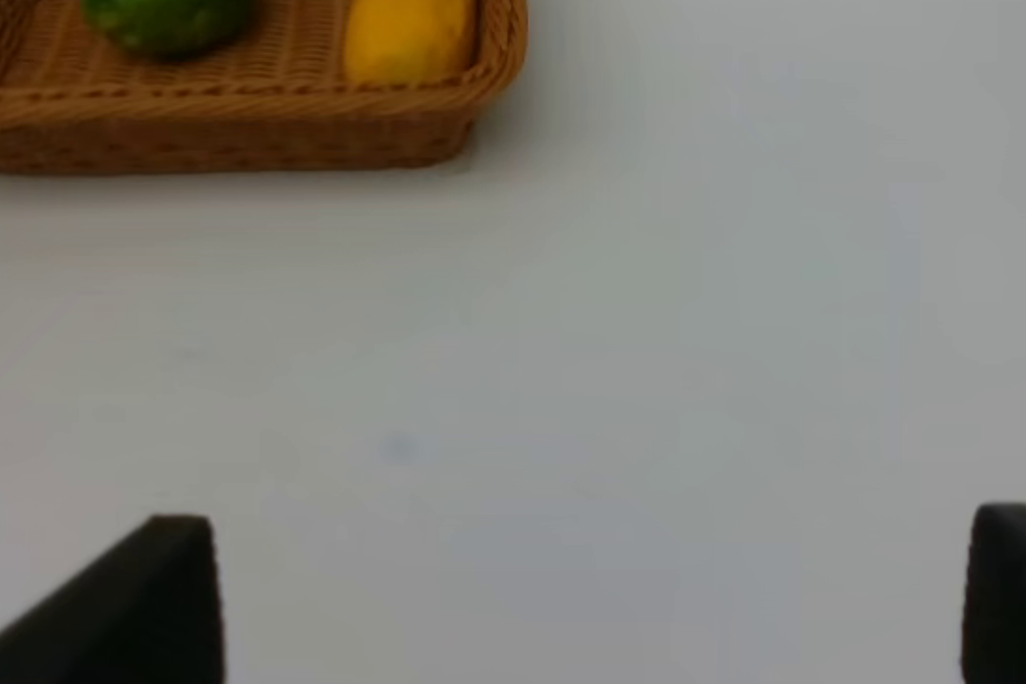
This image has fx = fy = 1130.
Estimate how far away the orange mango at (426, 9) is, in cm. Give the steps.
Physical size: about 6.0 cm
Opposite edges: (350, 9), (480, 9)
Apparent size = 480 - 350 = 130 px
Distance = focal length * physical size / apparent size = 1130 * 6.0 / 130 = 52.2 cm
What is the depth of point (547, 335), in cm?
46.4
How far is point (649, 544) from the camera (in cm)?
39.8
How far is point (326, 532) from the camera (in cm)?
40.4
